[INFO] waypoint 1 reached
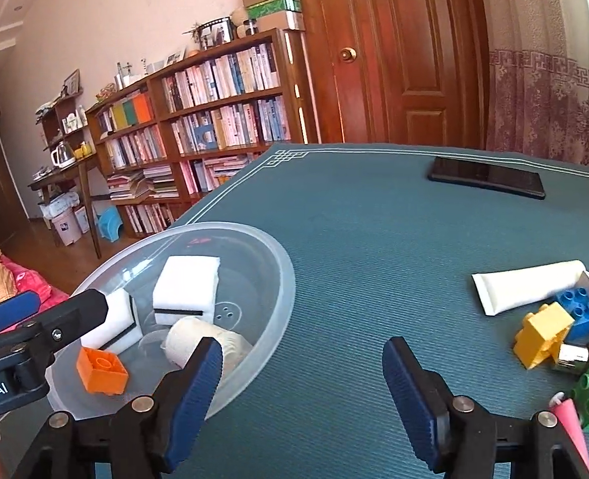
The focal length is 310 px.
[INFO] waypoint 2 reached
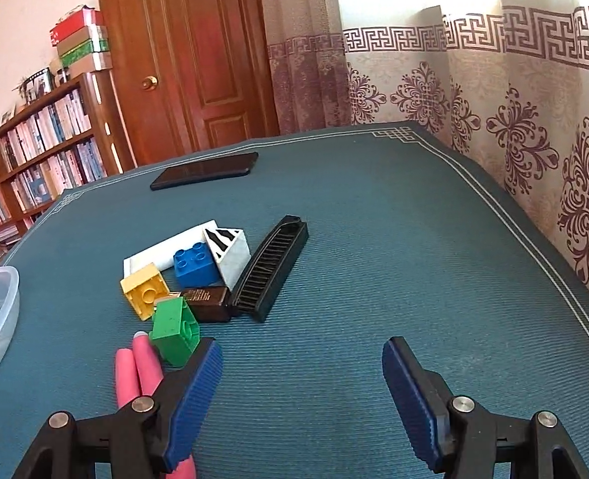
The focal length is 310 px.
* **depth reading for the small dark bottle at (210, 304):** 8 in.
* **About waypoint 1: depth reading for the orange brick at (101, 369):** 7 in.
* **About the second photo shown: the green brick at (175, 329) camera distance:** 6 in.
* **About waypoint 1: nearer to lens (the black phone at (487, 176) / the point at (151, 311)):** The point at (151, 311).
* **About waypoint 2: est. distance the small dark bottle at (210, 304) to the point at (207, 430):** 3 in.
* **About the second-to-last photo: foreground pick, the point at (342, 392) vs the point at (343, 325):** The point at (342, 392).
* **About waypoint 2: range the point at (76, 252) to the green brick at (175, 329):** 11 in.
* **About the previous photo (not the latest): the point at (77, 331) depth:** 4 in.
